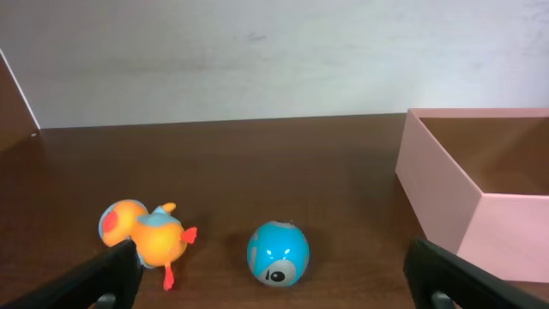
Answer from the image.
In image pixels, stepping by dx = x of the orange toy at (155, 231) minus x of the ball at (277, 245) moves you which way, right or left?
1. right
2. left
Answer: 2. left
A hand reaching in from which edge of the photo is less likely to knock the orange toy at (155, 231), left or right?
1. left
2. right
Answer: 2. right
